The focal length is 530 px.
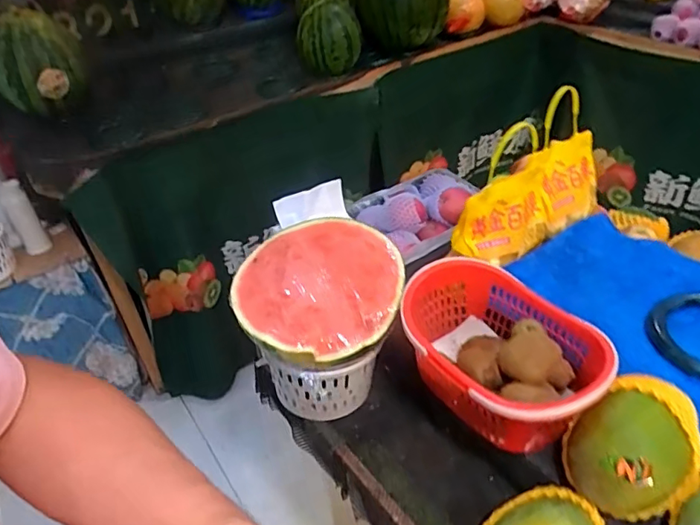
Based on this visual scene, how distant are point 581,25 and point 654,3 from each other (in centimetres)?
30.7

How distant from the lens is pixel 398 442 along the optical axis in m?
0.773

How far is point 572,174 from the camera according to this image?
912mm

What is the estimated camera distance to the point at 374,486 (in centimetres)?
70.9

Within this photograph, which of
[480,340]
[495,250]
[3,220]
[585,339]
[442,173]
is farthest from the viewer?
[3,220]

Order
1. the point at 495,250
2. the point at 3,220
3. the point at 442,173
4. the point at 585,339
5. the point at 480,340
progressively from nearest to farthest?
the point at 585,339 < the point at 480,340 < the point at 495,250 < the point at 442,173 < the point at 3,220

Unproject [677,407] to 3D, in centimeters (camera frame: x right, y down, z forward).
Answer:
(34.5, 15.3, 55.9)

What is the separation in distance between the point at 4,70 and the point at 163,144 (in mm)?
410

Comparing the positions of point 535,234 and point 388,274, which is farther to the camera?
point 535,234

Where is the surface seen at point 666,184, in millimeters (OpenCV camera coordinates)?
(1158, -287, 1941)

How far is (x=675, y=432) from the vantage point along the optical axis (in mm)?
547

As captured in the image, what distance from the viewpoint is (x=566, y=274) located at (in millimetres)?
780

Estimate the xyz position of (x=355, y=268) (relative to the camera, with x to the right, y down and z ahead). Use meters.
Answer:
(0.009, 0.008, 0.728)

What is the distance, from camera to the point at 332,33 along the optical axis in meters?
1.664

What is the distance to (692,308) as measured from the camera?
0.708 m

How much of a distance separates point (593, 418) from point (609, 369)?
5.7 cm

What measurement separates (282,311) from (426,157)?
4.837ft

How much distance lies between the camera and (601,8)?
2.027m

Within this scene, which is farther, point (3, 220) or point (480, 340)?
point (3, 220)

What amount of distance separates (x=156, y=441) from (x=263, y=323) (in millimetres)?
323

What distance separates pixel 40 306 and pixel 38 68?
763mm

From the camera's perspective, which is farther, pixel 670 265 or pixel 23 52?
pixel 23 52

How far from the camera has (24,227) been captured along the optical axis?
1.576 m
